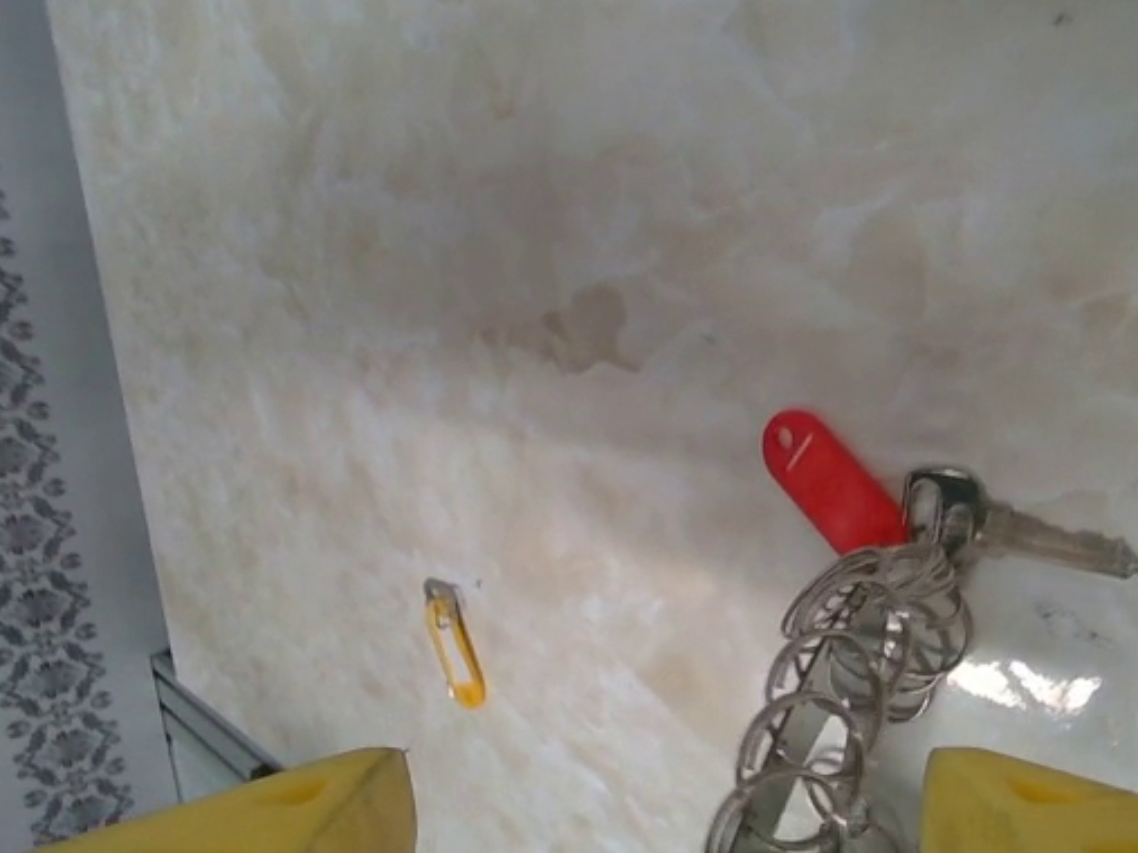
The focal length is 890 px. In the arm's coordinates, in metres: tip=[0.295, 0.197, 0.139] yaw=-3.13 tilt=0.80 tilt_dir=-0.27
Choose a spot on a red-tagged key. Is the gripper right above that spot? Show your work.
Red-tagged key: at (831, 481)
Spot straight below the gripper: (1101, 515)
Offset right in the picture ≈ -0.063 m
Offset up in the picture ≈ -0.003 m
Picture right, in the arm's axes = (cos(yaw), sin(yaw)) = (cos(-3.13), sin(-3.13)) = (-1.000, -0.012)
Picture up, in the arm's axes = (-sin(yaw), cos(yaw)) = (0.012, -1.000)
Move = offset right × picture right + offset up × picture up = -0.063 × (-1.000, -0.012) + (-0.003) × (0.012, -1.000) = (0.063, 0.004) m
New position = tip + move = (0.295, 0.197) + (0.063, 0.004) = (0.358, 0.201) m
Length of the move = √(0.063² + 0.004²) = 0.063 m
Lined up (within 0.02 m)? 0.063 ≥ 0.02, so no
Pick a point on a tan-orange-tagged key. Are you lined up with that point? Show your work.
Tan-orange-tagged key: at (456, 645)
Spot straight below the gripper: (1101, 515)
Offset right in the picture ≈ -0.241 m
Offset up in the picture ≈ -0.109 m
Picture right, in the arm's axes = (cos(yaw), sin(yaw)) = (cos(-3.13), sin(-3.13)) = (-1.000, -0.012)
Picture up, in the arm's axes = (-sin(yaw), cos(yaw)) = (0.012, -1.000)
Move = offset right × picture right + offset up × picture up = -0.241 × (-1.000, -0.012) + (-0.109) × (0.012, -1.000) = (0.240, 0.112) m
New position = tip + move = (0.295, 0.197) + (0.240, 0.112) = (0.535, 0.309) m
Length of the move = √(0.240² + 0.112²) = 0.265 m
Lined up (within 0.02 m)? 0.265 ≥ 0.02, so no
